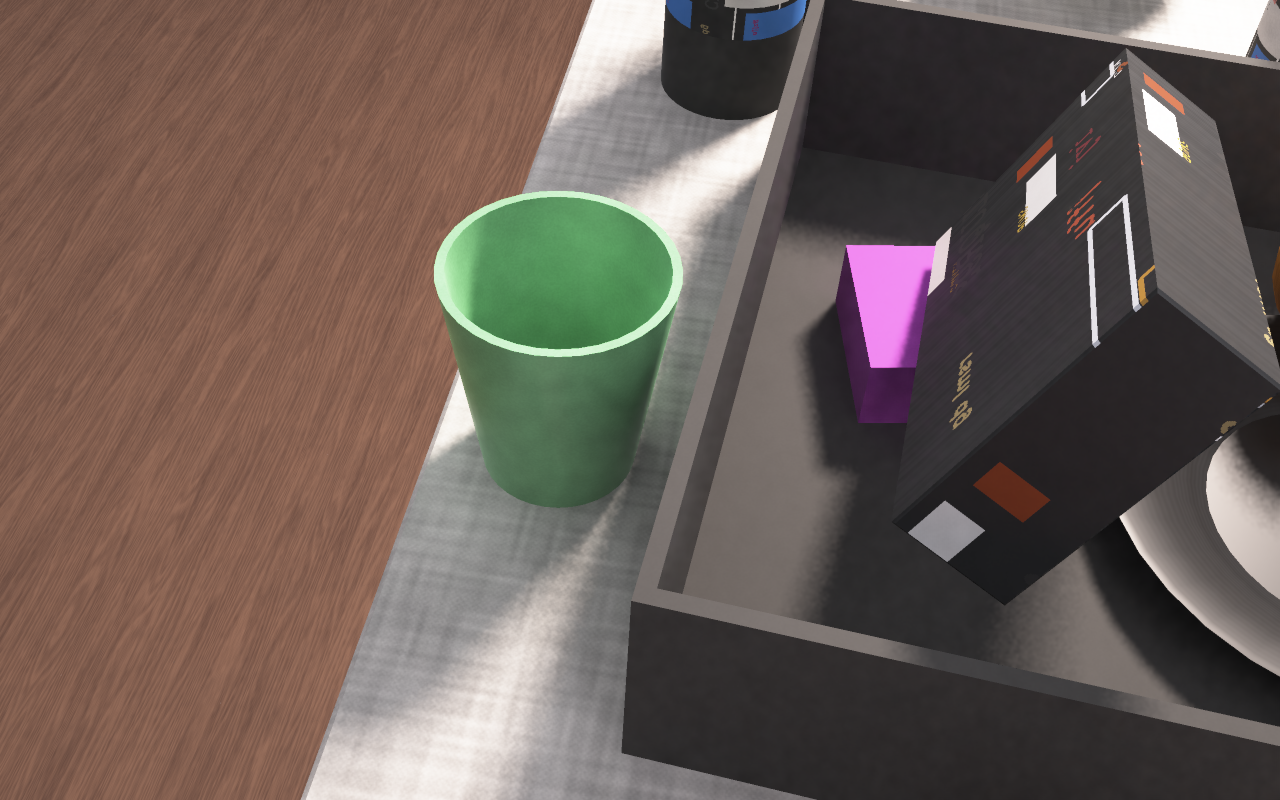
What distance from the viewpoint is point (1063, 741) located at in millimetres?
343

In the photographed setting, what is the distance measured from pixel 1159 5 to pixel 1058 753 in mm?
471

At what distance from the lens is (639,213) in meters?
0.44

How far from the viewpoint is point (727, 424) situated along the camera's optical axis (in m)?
0.48

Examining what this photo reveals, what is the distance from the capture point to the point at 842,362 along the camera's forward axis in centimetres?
50.7

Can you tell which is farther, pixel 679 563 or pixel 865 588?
pixel 865 588

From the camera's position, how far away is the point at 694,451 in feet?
1.24

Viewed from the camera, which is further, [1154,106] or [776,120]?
[776,120]

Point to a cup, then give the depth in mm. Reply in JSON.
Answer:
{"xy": [558, 300], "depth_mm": 466}

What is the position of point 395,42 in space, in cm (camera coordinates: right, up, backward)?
(-38.9, 56.9, -222.6)

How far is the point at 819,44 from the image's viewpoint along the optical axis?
1.829 ft

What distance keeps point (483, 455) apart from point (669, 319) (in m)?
0.09

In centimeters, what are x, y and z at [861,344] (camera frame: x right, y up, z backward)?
(7.6, 1.9, -48.2)

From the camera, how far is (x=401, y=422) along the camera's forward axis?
1673 millimetres

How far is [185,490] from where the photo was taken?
1.59 meters

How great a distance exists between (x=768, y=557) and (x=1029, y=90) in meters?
0.23

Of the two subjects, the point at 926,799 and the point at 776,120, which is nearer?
the point at 926,799

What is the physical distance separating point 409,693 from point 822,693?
127 millimetres
